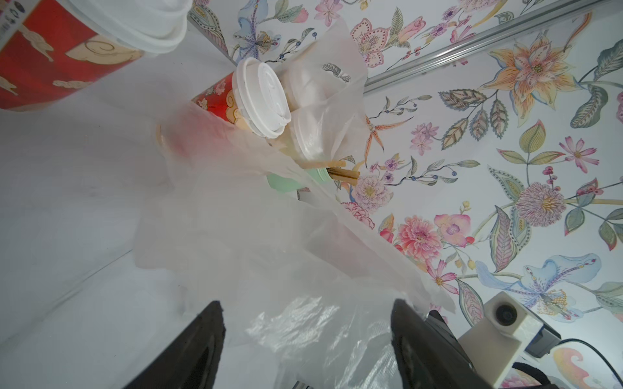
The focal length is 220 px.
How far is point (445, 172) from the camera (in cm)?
63.2
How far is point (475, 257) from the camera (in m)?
0.57
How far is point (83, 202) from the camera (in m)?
0.22
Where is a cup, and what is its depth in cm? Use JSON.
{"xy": [245, 99], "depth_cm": 22.5}
